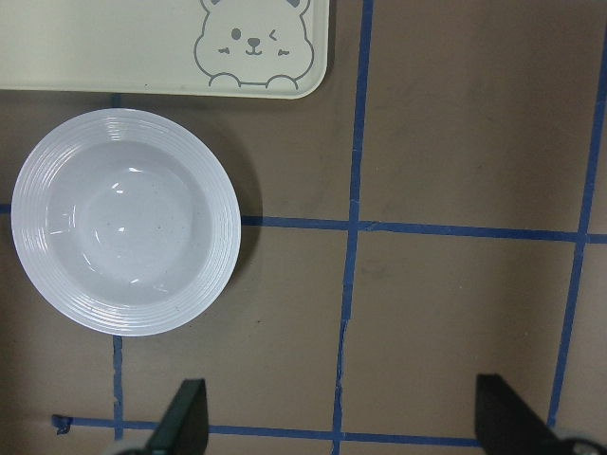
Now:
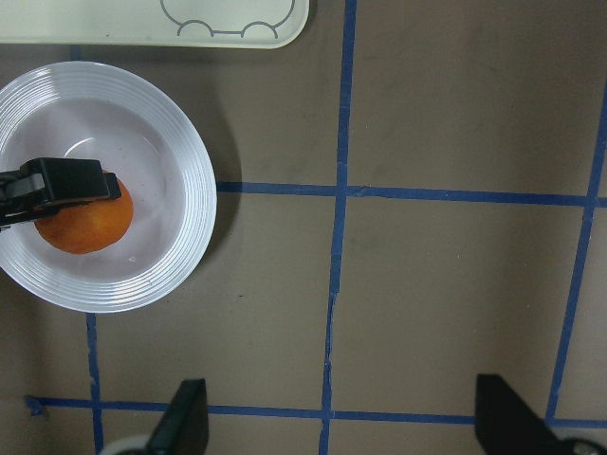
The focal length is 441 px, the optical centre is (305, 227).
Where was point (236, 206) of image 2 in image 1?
[257, 238]
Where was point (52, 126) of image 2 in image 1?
[93, 165]
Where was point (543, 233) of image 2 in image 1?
[539, 266]
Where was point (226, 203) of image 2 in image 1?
[248, 235]
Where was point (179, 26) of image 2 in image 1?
[211, 77]
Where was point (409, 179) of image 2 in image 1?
[415, 215]
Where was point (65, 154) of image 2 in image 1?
[105, 190]
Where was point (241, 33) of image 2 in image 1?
[265, 85]
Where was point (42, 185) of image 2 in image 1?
moved
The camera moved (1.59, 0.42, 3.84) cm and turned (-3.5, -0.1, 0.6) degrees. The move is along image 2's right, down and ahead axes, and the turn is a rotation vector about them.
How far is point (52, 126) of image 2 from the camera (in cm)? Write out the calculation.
In image 1: (93, 165)
Lens distortion: small
Corrected for the turn = (93, 165) rotated by (3.5, 0.1, -0.6) degrees = (91, 140)
Shift in x = 91 − 52 = 39 px
Pixels from centre = 91 − 305 = -214 px
Depth = (focal length × move right − pixels from centre × move ahead) ÷ shift = (441 × 1.59 − (-214) × 3.84) ÷ 39 = (701.19 − (-821.76)) ÷ 39 = 1522.95 ÷ 39 = 39.1 cm
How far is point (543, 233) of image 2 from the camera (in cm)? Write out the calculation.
In image 1: (539, 266)
Lens distortion: small
Corrected for the turn = (539, 266) rotated by (3.5, 0.1, -0.6) degrees = (539, 237)
Shift in x = 539 − 543 = -4 px, too small to triangulate
Depth by eye ≈ 42.2 cm
